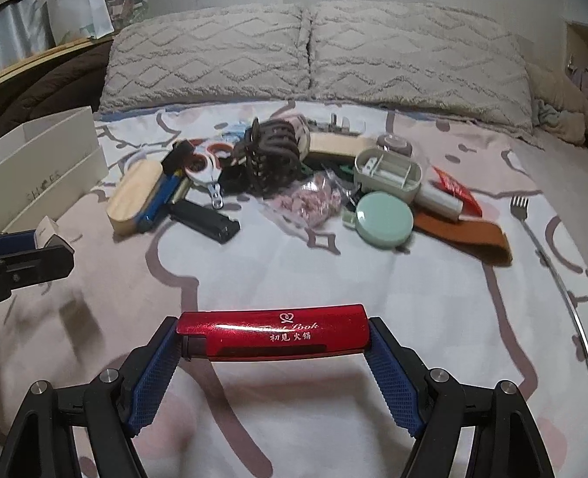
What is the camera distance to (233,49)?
1.866 feet

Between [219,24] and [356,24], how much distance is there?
37.6 centimetres

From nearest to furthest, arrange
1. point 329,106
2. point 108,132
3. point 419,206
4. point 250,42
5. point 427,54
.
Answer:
point 419,206 < point 329,106 < point 108,132 < point 427,54 < point 250,42

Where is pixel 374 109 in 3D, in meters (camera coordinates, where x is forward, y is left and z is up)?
(0.381, -0.130, 0.205)

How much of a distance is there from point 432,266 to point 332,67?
1.959 ft

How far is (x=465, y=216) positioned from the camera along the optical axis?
228mm

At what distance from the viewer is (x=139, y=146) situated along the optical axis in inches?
16.00

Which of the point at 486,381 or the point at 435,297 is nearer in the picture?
the point at 486,381

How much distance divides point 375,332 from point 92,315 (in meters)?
0.185

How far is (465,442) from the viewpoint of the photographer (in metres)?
0.087

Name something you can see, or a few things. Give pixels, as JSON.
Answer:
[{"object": "long-handled fork", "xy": [520, 206]}]

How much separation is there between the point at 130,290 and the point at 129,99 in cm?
70.6

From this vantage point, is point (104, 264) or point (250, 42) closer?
point (104, 264)

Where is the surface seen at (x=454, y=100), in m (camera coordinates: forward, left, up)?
(0.509, -0.397, 0.337)

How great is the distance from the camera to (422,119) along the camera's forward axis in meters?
0.385

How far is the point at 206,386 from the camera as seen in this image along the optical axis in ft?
0.398

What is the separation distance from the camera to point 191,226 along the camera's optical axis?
22.2 cm

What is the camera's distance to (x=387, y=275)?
0.180 metres
